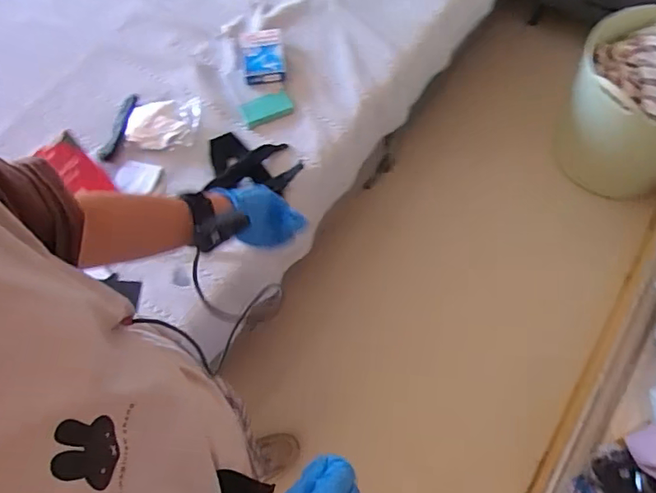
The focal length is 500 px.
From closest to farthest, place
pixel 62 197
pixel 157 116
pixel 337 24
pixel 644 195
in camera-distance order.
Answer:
pixel 62 197 → pixel 157 116 → pixel 337 24 → pixel 644 195

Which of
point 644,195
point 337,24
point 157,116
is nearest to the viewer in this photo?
point 157,116

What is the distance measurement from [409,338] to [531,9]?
1.244 meters

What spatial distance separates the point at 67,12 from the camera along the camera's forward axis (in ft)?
4.531

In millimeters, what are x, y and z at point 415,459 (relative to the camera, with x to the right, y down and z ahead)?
(261, 637, 1509)

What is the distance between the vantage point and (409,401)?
5.188ft

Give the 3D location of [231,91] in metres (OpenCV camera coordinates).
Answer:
(-0.233, -0.373, 1.219)

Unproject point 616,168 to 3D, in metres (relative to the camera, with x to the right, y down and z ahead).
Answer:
(0.836, -0.225, 1.463)

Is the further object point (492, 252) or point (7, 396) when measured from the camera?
point (492, 252)

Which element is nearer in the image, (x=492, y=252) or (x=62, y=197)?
(x=62, y=197)

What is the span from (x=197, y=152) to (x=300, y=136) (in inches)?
9.48

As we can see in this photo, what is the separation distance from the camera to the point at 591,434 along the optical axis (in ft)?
4.113

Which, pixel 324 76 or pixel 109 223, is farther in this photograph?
pixel 324 76

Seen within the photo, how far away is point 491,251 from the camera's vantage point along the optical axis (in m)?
1.613

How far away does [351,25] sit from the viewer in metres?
1.319

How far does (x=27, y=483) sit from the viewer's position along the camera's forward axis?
0.239 meters

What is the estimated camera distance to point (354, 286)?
5.383 ft

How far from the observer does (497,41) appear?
1.887 m

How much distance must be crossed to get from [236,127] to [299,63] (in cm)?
26.0

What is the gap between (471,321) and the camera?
162.2cm

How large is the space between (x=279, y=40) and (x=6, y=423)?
1193 millimetres

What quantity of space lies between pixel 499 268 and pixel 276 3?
40.39 inches

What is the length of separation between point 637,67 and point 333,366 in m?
1.211
